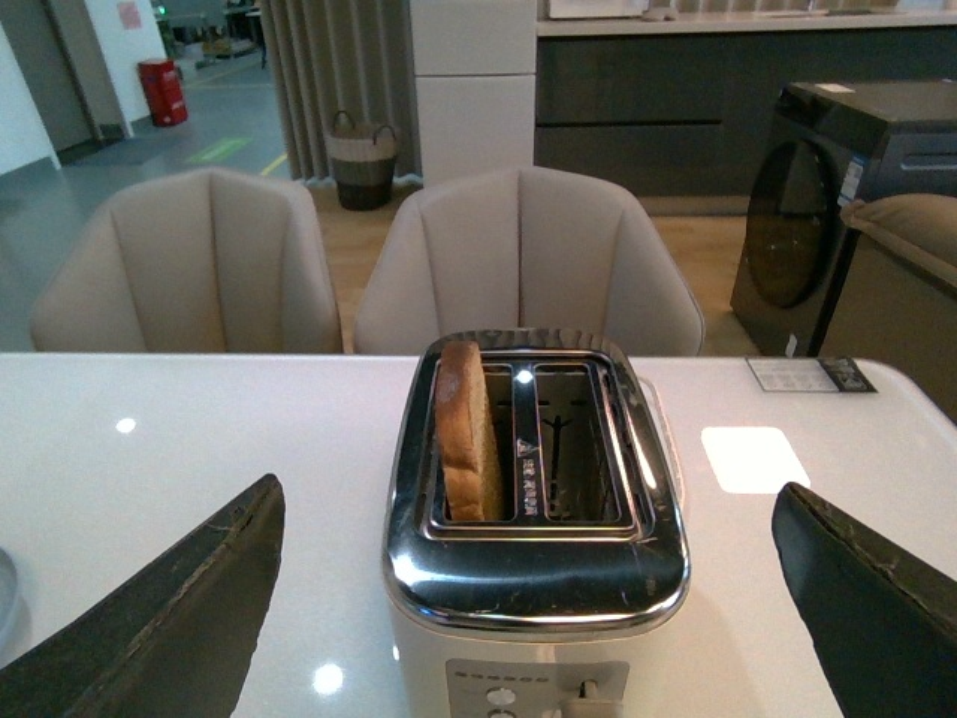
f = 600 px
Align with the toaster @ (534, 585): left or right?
right
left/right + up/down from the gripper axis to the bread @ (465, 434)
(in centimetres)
1.5cm to the left, 11.0cm down
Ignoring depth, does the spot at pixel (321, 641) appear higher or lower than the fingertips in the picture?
lower
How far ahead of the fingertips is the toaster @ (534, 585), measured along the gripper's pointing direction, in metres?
0.102m
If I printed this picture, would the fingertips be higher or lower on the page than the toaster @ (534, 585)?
higher
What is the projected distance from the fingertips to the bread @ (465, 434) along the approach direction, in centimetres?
16.6cm
